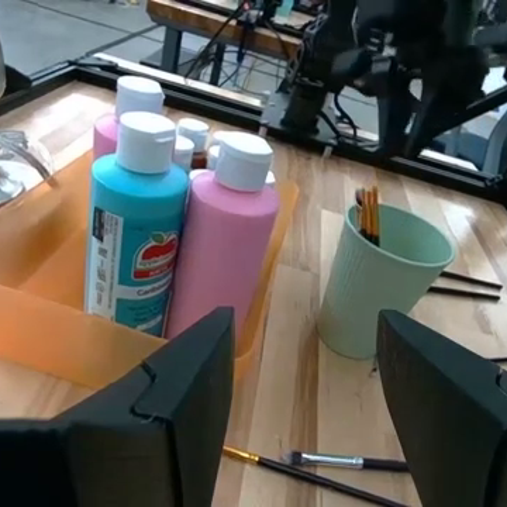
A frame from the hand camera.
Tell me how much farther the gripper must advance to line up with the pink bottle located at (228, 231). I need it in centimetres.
12.6 centimetres

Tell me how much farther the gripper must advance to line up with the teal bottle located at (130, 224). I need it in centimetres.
12.1 centimetres

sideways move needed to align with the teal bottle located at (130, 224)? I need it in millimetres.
left 78 millimetres

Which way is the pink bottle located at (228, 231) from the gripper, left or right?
left

